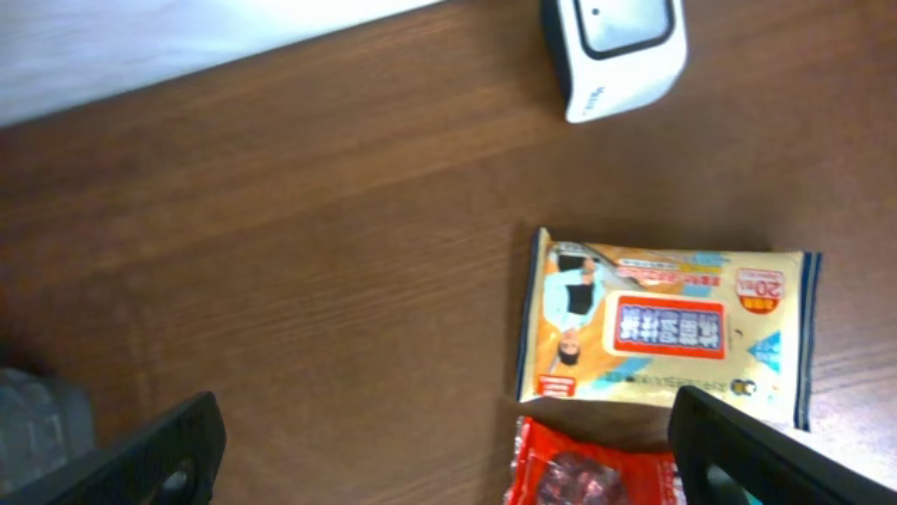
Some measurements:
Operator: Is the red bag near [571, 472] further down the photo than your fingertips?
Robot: Yes.
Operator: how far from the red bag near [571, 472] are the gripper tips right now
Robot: It measures 288 mm.
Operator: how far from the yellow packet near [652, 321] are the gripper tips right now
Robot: It measures 297 mm.
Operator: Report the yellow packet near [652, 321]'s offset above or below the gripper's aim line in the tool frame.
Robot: It's 128 mm down in the gripper's frame.
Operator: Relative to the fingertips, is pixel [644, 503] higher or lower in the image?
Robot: In the image, pixel [644, 503] appears lower than the fingertips.
